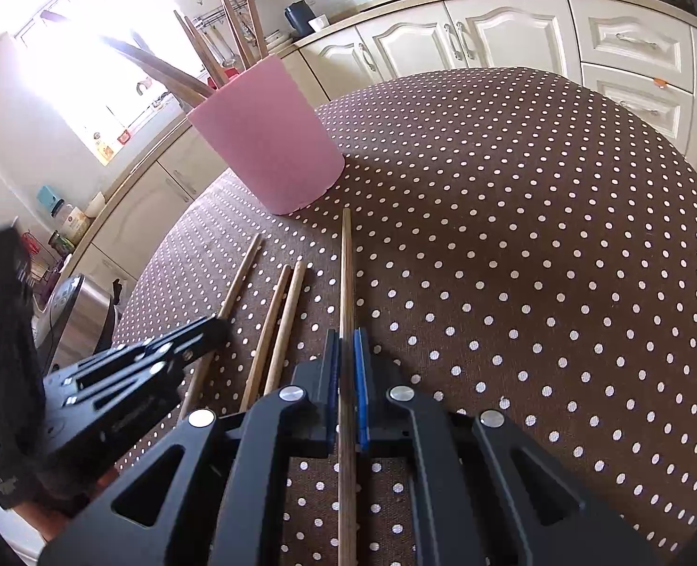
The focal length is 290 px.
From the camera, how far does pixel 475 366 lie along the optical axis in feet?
0.330

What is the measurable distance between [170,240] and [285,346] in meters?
0.289

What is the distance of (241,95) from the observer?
5.68 inches

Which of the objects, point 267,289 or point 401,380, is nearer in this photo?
point 401,380

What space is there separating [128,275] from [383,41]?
55.58 inches

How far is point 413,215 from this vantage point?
159 millimetres

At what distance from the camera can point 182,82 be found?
14.7 centimetres

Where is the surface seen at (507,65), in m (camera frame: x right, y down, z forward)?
(0.519, -0.687, 0.628)

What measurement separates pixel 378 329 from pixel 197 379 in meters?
0.122

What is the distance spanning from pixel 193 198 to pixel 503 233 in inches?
48.67

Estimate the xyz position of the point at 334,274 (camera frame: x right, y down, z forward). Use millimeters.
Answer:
(-8, -5, 162)

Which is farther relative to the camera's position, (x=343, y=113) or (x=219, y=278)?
(x=343, y=113)

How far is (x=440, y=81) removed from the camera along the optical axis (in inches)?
9.46

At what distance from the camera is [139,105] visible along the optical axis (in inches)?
45.26

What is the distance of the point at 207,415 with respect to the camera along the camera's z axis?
6.9 cm

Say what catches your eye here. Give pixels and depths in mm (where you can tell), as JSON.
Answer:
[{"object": "holder", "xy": [270, 140], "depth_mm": 173}, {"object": "metal bin", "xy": [76, 314]}]

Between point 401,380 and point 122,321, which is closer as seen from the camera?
point 401,380

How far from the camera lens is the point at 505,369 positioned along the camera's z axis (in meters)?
0.094
